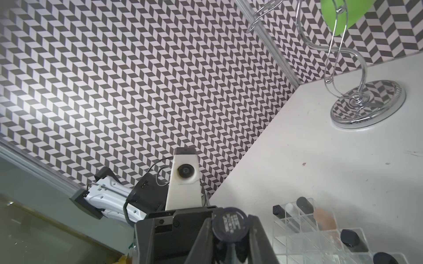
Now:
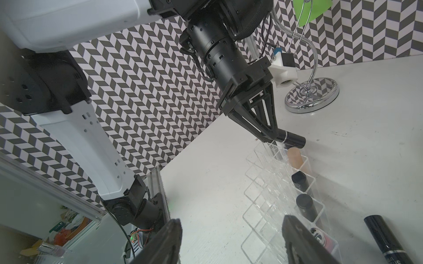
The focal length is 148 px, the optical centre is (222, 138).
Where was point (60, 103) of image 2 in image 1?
moved
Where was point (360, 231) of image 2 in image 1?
out of view
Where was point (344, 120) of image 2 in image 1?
[422, 134]
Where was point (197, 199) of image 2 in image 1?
hidden
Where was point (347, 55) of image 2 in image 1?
[408, 46]
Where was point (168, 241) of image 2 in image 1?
on the gripper
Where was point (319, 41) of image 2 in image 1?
[364, 39]
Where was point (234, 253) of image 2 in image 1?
out of view
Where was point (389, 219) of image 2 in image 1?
out of view
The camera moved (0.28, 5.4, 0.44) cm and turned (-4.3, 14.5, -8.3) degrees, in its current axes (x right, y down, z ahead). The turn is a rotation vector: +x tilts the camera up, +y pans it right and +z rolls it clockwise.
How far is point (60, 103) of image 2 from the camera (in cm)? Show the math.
Same point in image 1: it moved, so can't triangulate
Depth ≈ 24.0 cm
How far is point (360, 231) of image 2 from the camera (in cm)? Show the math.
Same point in image 1: out of view, so can't triangulate
Depth ≈ 19.7 cm
